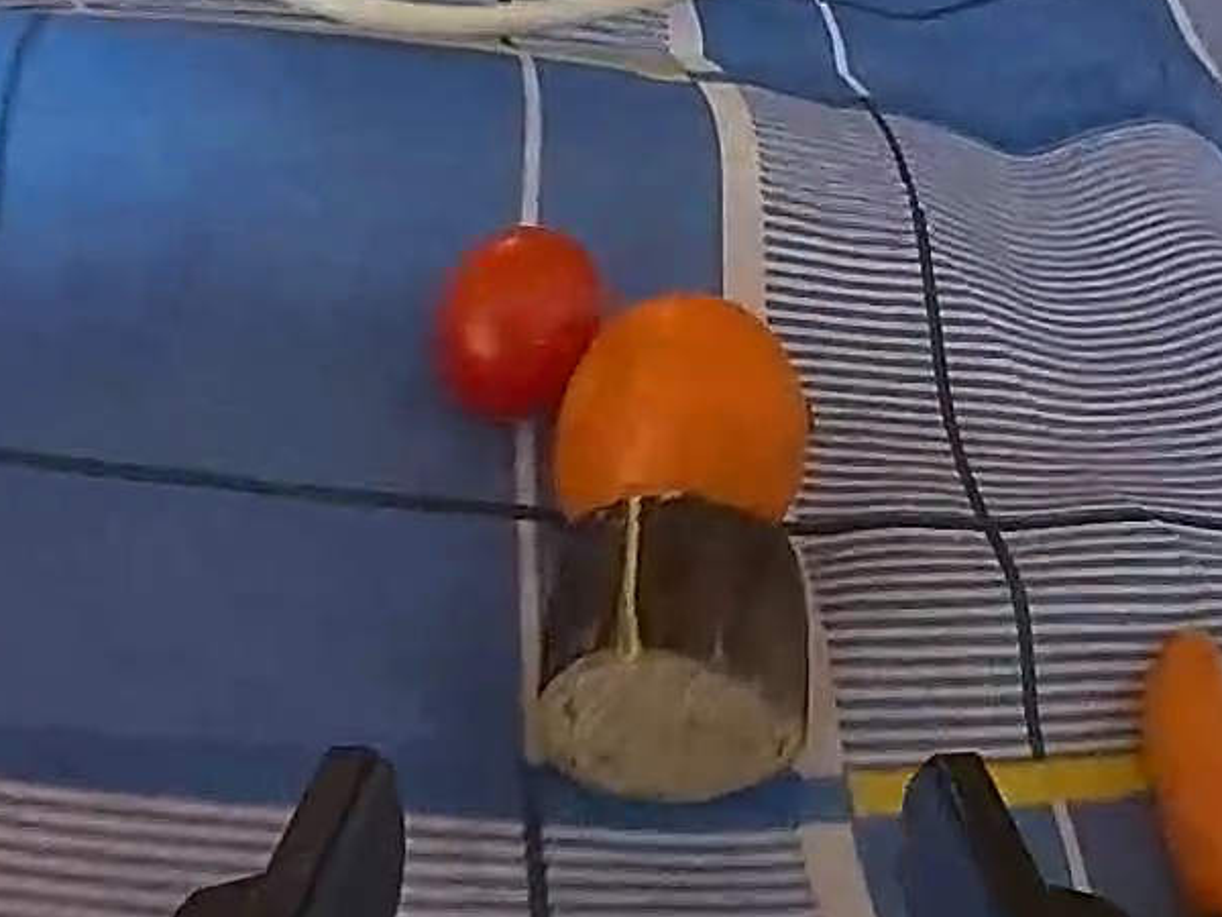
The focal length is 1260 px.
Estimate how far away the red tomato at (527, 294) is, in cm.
19.4
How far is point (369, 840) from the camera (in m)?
0.107
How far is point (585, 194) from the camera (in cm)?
21.6
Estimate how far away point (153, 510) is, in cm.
17.0
